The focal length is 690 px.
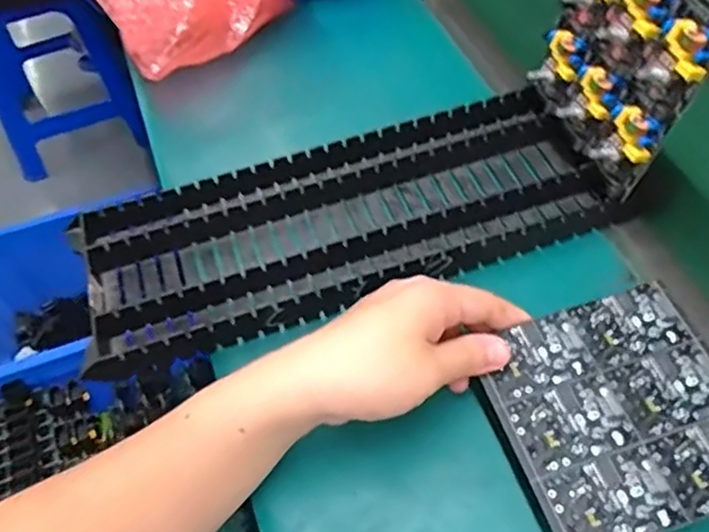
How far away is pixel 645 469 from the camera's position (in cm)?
38.6

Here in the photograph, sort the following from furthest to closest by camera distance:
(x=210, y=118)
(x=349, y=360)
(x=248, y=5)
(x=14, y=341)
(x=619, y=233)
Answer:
1. (x=14, y=341)
2. (x=210, y=118)
3. (x=248, y=5)
4. (x=619, y=233)
5. (x=349, y=360)

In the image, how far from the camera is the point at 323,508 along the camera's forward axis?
40.8 cm

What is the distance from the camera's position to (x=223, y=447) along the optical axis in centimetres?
36.7

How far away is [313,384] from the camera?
37.1cm

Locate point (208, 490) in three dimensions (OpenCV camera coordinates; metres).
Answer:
(-0.081, 0.125, 0.381)

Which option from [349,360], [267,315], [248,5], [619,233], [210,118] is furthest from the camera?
[210,118]

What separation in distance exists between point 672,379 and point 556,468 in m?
0.092

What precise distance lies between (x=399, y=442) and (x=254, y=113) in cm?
43.2

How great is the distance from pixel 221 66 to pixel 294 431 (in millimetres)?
444

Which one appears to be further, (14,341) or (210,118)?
(14,341)

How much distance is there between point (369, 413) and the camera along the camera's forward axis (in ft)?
1.265

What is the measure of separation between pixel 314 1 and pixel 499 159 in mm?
279

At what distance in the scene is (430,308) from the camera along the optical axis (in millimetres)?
394

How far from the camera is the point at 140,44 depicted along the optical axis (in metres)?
0.611

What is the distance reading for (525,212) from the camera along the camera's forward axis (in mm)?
532

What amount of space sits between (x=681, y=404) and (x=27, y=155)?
64.06 inches

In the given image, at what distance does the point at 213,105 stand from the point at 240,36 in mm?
98

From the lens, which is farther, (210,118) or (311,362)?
(210,118)

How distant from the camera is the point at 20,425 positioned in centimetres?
91.4

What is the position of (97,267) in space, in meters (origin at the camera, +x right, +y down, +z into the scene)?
(-0.193, 0.001, 0.515)

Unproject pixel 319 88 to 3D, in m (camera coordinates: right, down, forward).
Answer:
(-0.038, -0.191, 0.750)

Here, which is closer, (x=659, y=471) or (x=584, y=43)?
(x=659, y=471)
